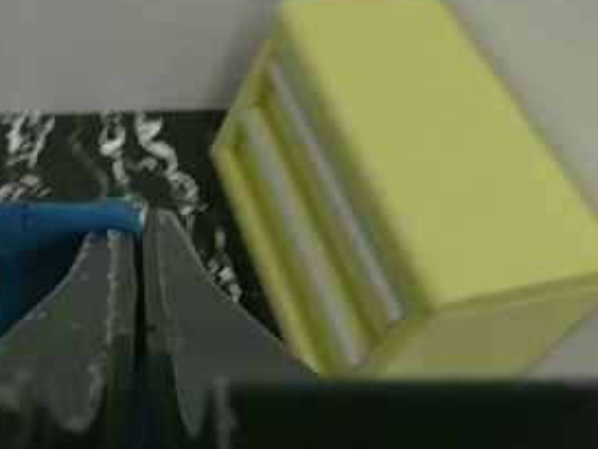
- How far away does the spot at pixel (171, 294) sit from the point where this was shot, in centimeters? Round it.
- 10cm.
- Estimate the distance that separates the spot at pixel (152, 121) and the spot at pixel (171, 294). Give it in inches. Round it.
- 28in.
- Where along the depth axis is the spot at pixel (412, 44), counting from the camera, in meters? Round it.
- 0.67m.
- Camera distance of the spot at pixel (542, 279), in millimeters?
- 567mm.
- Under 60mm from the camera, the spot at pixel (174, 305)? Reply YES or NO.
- NO.
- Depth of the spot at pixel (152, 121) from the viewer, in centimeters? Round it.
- 80cm.
